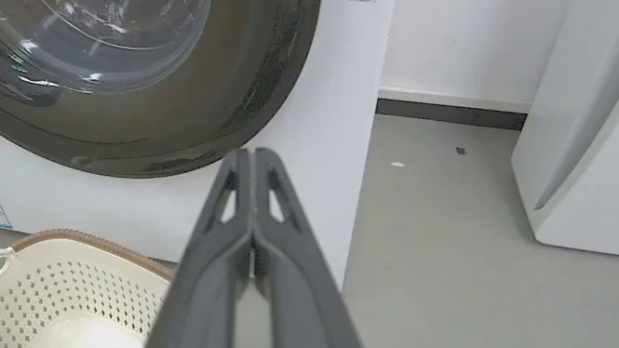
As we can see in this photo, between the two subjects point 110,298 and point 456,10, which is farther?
point 456,10

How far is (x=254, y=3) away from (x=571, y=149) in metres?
0.548

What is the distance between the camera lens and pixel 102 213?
2.085ft

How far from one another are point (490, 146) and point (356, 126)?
0.621 m

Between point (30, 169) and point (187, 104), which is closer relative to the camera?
point (187, 104)

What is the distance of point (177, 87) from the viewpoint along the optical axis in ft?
1.483

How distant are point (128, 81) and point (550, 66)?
65.0cm

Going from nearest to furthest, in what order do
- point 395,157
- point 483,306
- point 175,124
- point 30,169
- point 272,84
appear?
point 272,84 → point 175,124 → point 30,169 → point 483,306 → point 395,157

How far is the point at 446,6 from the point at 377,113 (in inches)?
10.95

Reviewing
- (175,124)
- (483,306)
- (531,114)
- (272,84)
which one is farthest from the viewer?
(531,114)

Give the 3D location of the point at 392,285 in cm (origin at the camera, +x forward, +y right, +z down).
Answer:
(73.4, 12.3, 16.7)

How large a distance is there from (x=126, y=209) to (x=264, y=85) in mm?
330

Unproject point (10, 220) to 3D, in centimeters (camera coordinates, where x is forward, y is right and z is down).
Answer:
(68.2, -47.8, 7.6)

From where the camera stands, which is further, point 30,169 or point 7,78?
point 30,169

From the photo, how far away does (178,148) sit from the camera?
481mm

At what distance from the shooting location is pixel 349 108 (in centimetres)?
46.5

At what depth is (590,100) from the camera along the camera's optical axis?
657 millimetres

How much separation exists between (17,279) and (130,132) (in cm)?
25.6

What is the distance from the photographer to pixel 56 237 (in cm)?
55.1

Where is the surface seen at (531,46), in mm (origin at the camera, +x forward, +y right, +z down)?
(927, 424, -248)

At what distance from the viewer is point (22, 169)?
0.600m

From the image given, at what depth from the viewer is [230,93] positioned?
17.00 inches

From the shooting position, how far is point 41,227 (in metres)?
0.682
